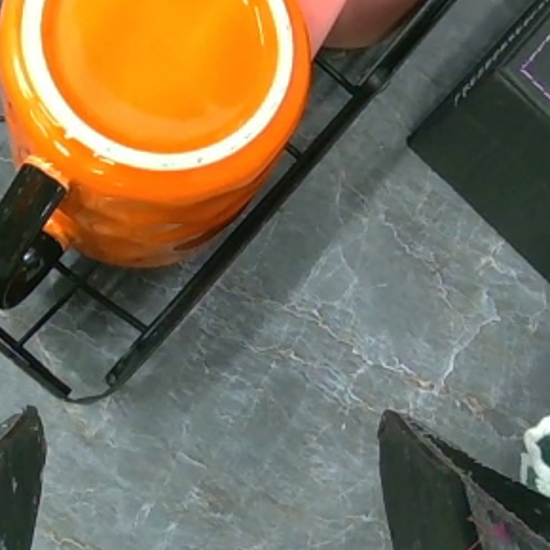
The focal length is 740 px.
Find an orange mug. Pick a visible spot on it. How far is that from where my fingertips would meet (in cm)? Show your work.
Where the fingertips would meet: pixel (210, 435), depth ≈ 14.9 cm
Orange mug: pixel (154, 46), depth ≈ 19.3 cm
Ahead = object depth - fingertip depth = 19.3 - 14.9 = 4.4 cm
Right of the fingertips ≈ -1.5 cm
Down from the fingertips ≈ -9.5 cm
Total distance = sqrt(ahead^2 + right^2 + down^2) = sqrt(4.4^2 + (-1.5)^2 + (-9.5)^2) = 10.6 cm
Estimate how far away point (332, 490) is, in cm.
29.7
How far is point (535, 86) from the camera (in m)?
0.243
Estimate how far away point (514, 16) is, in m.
0.333
